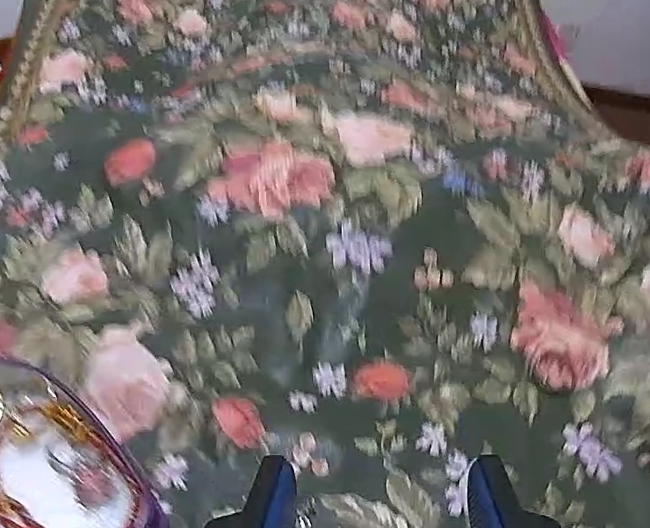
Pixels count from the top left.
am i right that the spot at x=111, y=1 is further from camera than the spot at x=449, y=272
yes
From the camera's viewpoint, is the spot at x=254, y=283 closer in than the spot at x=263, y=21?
yes
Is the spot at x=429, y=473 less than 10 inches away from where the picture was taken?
yes
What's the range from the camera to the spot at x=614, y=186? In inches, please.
12.1
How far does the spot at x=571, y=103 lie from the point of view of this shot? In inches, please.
26.4
